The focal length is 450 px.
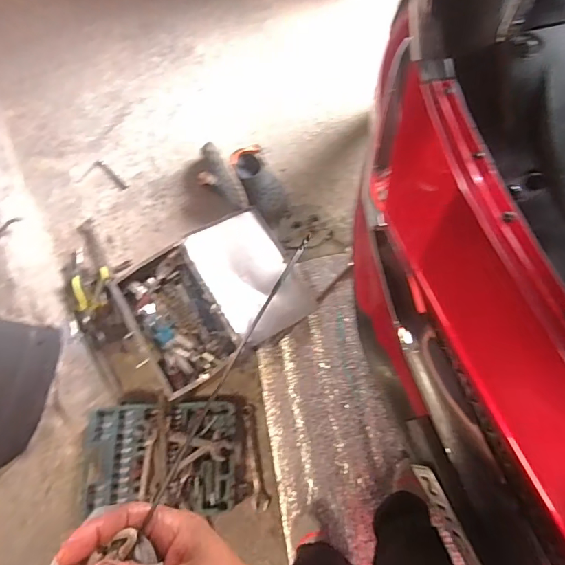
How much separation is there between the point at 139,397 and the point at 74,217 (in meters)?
0.651

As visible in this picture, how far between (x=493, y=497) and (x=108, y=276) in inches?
47.14

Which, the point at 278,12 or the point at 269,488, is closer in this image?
the point at 269,488

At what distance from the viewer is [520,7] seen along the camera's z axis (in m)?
0.528

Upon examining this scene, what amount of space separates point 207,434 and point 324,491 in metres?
0.349

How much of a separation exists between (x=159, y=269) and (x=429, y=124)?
107.2cm

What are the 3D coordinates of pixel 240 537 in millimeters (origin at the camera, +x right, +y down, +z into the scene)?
(-104, 664, 1247)

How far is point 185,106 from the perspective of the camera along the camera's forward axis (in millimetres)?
1635

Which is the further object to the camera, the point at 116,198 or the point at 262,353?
the point at 116,198

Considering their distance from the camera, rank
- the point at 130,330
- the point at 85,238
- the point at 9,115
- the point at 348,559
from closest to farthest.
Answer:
the point at 348,559 → the point at 130,330 → the point at 85,238 → the point at 9,115

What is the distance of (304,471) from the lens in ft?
4.138

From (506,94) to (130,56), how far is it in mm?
1609

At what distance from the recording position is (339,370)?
1309 millimetres

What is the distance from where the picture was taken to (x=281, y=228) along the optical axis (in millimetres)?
1439

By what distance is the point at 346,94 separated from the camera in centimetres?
150.8

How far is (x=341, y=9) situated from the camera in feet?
5.378

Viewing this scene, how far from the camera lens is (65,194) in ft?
5.178

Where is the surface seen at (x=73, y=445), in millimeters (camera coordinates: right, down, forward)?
(-571, 446, 1331)

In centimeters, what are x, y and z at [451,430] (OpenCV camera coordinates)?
(26.1, 22.5, 69.3)

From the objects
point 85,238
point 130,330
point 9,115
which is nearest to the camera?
point 130,330

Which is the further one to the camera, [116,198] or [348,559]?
[116,198]

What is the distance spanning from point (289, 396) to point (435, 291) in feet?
3.116

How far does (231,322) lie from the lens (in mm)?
1285
